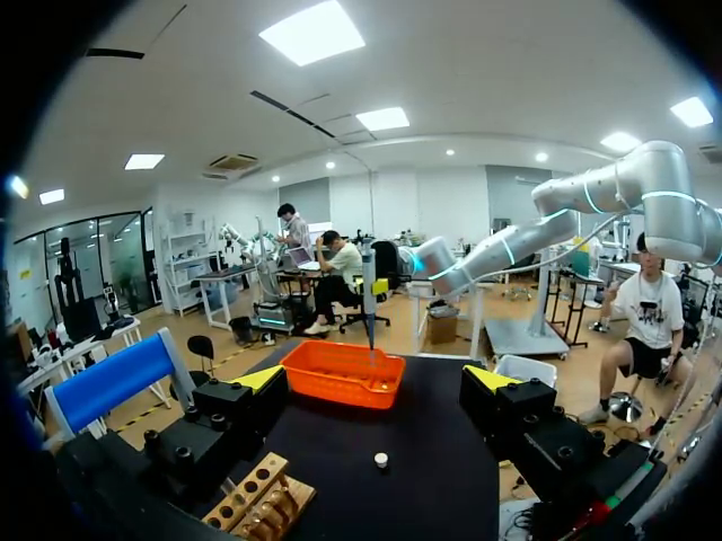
Query: I'm checking: the spot at (191, 142) further than 5 metres from the camera?
Result: no
Query: How far away does the spot at (516, 218) sit from the point where this was shot, in m? Digits only.
Result: 4.47
Query: Is the spot at (360, 123) nearer than 2 metres to the camera or not?
Result: no
Query: Which is nearer in depth, the spot at (386, 168) or the spot at (450, 360)?
Result: spot at (450, 360)
Query: How far away does the spot at (255, 95) sit from the point where this was shot, in m? Digits only.
Result: 1.56
Query: How far do you reckon the spot at (360, 123) is from the spot at (516, 218), in m? Digits only.
Result: 3.83
